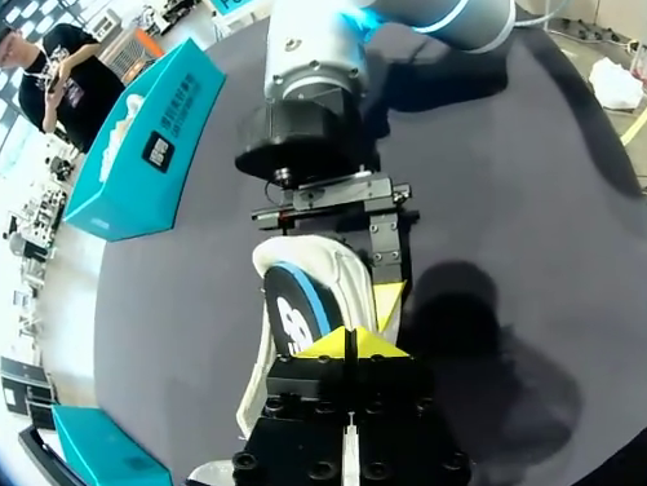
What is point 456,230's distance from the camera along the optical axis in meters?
0.225

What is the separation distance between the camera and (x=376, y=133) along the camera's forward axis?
291 mm

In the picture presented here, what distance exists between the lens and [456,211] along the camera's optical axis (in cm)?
23.0

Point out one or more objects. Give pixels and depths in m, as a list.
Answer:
- shoe (353, 275): 0.168 m

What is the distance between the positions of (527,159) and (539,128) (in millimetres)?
50

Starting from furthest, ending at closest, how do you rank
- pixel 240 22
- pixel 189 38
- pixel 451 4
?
pixel 240 22 → pixel 189 38 → pixel 451 4

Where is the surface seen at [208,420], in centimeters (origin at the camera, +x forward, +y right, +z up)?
(26.8, -15.0, -22.3)

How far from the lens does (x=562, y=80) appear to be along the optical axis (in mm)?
204

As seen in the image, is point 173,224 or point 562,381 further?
point 173,224

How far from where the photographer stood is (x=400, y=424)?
0.062 meters

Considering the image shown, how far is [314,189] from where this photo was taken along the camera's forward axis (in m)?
0.198

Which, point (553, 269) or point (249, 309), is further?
point (249, 309)

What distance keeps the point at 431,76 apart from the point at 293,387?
0.365m

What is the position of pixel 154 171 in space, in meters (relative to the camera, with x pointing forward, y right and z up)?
(0.359, -0.269, 0.105)

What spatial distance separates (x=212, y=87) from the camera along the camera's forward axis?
467mm

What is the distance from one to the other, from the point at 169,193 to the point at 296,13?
33.1 centimetres

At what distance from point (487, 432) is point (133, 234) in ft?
1.959

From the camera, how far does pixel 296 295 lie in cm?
14.2
